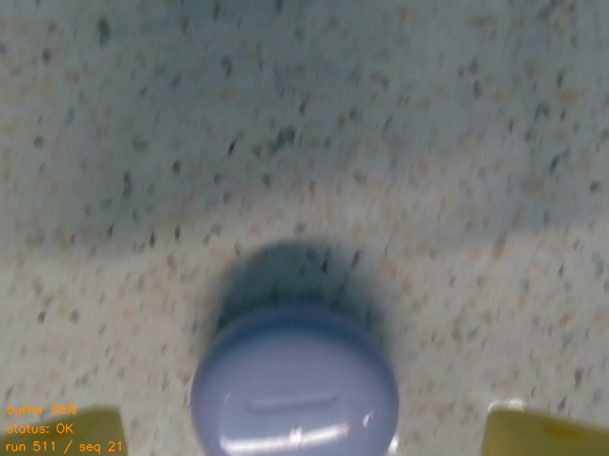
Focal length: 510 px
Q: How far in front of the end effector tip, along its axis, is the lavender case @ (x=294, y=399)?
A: Approximately 0.7 in
